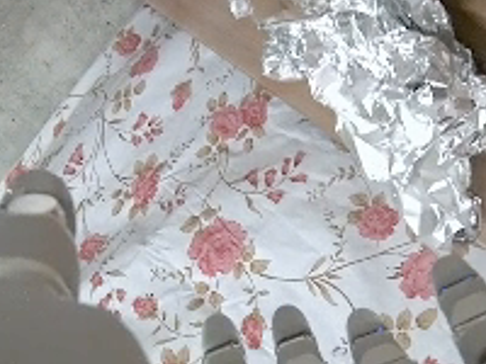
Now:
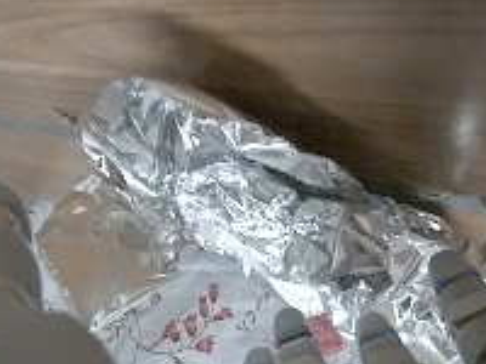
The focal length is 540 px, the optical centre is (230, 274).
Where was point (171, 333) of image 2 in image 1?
[251, 178]
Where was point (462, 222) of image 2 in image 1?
out of view
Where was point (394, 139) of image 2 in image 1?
out of view
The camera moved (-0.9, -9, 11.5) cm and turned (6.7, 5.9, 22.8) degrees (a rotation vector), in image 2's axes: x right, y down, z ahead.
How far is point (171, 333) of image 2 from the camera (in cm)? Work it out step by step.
Match in image 1: (251, 178)
Lens distortion: small, but non-square pixels can throw off triangulation
Depth ≈ 64.4 cm
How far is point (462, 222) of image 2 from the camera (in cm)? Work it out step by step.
Match in image 1: out of view, so can't triangulate
Depth ≈ 26.8 cm
